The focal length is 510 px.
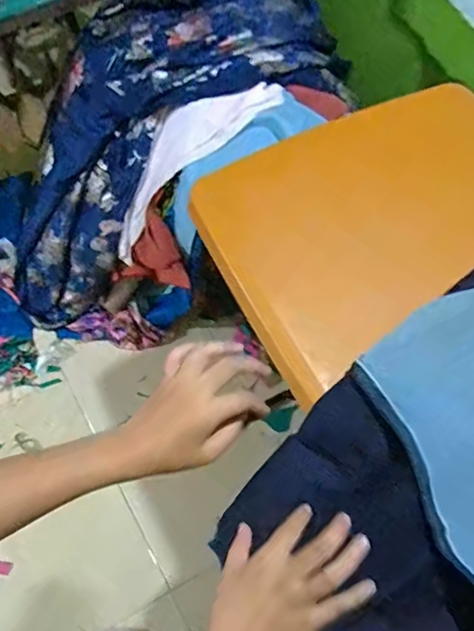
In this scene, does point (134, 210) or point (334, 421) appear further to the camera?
point (134, 210)

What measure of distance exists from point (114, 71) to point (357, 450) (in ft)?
2.864

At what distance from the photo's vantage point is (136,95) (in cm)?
100.8

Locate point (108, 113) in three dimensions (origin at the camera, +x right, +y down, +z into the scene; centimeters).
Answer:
(-26.4, -40.5, 104.0)

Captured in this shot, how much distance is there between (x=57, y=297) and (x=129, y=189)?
0.384 meters

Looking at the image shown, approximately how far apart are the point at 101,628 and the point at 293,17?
1295 mm

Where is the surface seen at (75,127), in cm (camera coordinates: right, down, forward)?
(-34.8, -39.8, 109.1)

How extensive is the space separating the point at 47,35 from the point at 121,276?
3.401 ft

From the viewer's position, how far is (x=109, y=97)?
1.035m

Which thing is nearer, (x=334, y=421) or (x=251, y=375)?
(x=251, y=375)

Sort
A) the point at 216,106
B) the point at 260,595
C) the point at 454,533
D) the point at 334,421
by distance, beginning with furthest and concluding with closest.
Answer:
the point at 216,106 → the point at 334,421 → the point at 454,533 → the point at 260,595

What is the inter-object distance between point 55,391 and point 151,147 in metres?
0.647

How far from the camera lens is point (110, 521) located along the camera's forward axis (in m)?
1.099

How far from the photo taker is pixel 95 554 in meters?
1.068

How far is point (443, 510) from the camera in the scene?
1.623 ft

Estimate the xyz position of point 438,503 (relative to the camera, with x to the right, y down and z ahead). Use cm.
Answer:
(19.0, 18.1, 49.7)

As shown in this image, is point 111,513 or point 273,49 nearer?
point 273,49

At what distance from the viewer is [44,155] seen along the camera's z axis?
3.802ft

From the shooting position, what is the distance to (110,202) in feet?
3.495

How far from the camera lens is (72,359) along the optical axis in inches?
50.34

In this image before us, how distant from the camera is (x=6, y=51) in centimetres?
158.3

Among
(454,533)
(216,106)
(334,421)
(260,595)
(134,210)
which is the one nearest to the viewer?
(260,595)

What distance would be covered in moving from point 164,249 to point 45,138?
1.409 ft
